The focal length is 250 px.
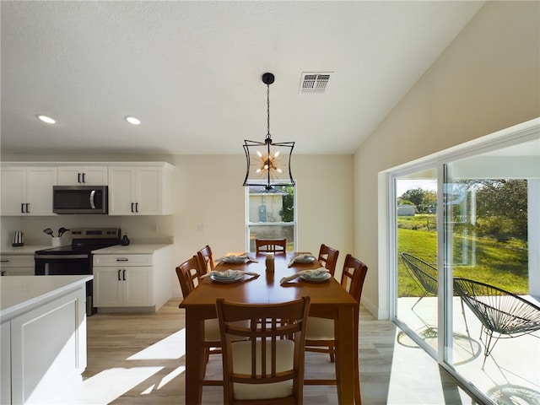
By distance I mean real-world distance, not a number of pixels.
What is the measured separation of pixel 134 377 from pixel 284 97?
2.98 metres

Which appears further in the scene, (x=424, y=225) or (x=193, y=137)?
(x=193, y=137)

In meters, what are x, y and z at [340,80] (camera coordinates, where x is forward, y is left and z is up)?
(2.37, -0.67, 1.16)

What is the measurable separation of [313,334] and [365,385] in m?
0.71

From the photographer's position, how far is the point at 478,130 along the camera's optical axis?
166 centimetres

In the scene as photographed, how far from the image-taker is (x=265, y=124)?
3.18 meters

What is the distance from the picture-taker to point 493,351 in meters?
1.79

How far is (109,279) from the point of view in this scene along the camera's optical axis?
3.38 meters

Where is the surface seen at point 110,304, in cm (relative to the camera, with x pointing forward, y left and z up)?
(339, 218, -139)

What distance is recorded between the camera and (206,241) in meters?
4.04

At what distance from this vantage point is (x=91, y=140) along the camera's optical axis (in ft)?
11.6

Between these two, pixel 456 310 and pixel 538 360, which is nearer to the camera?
pixel 538 360

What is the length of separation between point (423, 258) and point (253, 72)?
254 centimetres

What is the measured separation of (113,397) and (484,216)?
3.13 meters

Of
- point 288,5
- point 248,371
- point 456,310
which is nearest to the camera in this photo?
point 248,371

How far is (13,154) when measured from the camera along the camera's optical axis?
390 cm

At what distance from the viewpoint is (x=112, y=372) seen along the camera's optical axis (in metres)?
2.20

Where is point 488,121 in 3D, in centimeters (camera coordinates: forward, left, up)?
(158, -139, 52)

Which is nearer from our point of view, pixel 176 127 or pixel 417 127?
pixel 417 127

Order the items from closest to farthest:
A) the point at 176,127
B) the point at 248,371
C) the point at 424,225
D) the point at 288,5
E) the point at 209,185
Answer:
the point at 248,371
the point at 288,5
the point at 424,225
the point at 176,127
the point at 209,185

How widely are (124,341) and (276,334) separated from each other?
240cm

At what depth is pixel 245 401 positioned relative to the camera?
129 centimetres

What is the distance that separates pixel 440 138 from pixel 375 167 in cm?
122
